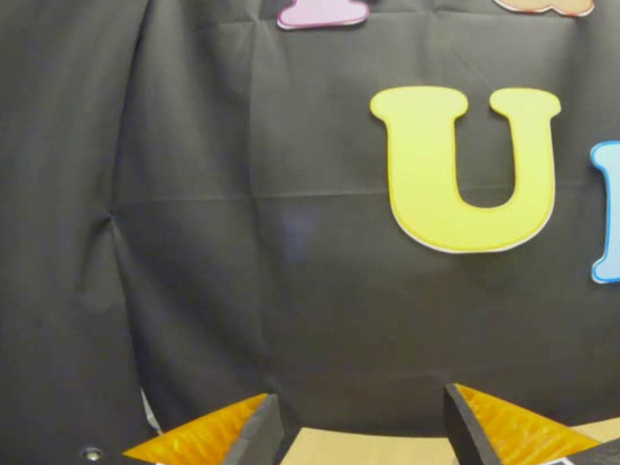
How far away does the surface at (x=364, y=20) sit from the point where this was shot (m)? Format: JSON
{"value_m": 0.601}
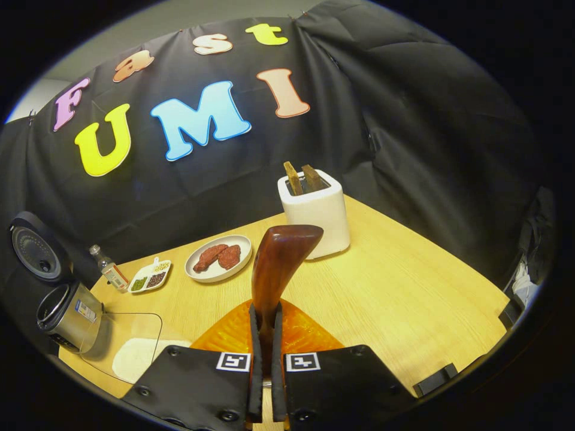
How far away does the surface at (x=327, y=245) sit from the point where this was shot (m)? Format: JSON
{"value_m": 0.403}
